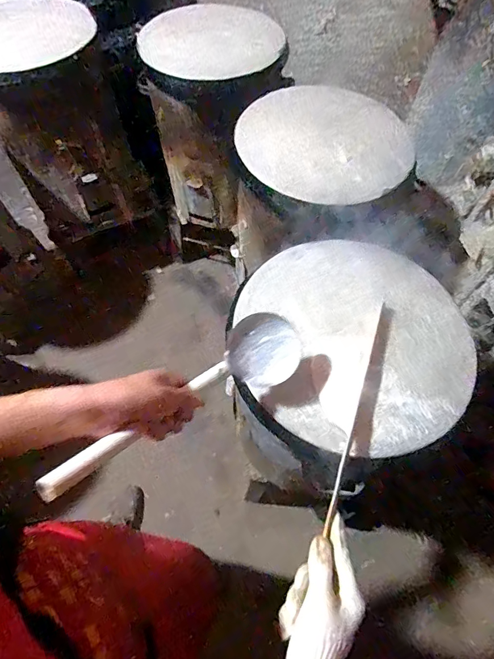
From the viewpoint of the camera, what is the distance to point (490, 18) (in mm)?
879

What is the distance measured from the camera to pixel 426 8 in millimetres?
1180

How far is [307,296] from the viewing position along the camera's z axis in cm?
64.0

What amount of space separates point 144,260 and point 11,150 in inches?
22.44

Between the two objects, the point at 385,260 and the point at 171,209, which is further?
the point at 171,209

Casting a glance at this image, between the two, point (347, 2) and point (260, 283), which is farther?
point (347, 2)

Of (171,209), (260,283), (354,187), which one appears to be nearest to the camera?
(260,283)

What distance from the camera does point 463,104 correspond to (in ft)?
3.24

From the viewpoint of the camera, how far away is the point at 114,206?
1.32m

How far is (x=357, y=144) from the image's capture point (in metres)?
0.81

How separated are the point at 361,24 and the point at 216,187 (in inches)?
29.63

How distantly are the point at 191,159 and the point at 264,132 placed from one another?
391 millimetres

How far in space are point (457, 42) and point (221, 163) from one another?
0.66 metres

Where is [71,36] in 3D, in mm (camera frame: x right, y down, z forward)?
(-459, -765, 1016)

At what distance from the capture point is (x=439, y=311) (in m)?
0.64

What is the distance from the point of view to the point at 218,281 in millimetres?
1583

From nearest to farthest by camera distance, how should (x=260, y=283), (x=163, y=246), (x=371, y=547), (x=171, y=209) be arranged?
(x=260, y=283) < (x=371, y=547) < (x=171, y=209) < (x=163, y=246)

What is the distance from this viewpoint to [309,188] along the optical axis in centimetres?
75.1

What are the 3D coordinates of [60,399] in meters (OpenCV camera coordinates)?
(-0.165, 0.062, 0.344)

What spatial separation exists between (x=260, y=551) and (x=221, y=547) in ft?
0.40

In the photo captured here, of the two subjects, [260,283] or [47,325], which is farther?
[47,325]

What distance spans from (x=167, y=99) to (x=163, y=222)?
54.7cm

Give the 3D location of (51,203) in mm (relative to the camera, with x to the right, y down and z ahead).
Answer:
(-632, -410, 1263)
